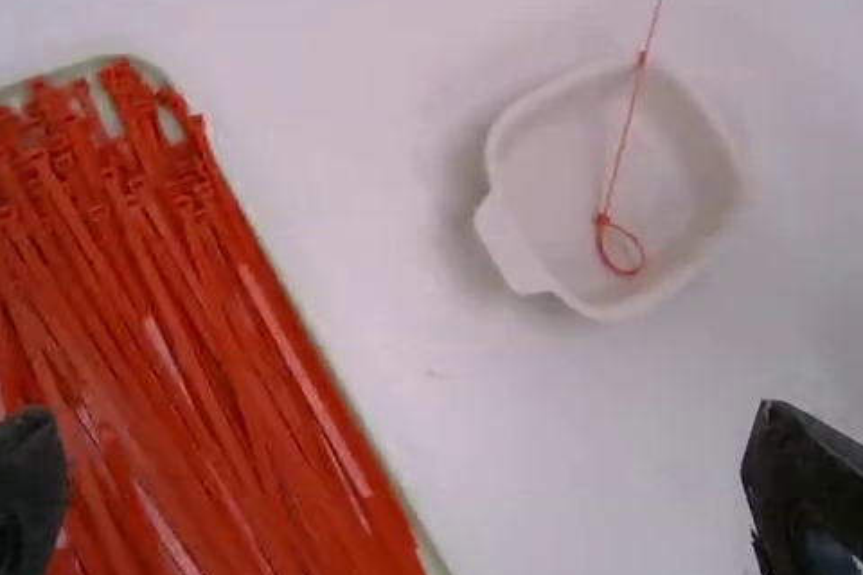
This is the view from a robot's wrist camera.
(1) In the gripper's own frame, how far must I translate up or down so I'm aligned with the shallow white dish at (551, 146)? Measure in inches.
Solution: It's 4.4 inches down.
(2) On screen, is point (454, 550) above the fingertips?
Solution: No.
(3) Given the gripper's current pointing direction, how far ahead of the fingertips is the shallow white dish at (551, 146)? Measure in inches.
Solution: Roughly 14.5 inches.
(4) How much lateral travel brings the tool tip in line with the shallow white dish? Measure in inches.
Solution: 3.9 inches right or so.
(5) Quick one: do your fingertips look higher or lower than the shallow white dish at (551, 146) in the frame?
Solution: The fingertips are lower in the frame.
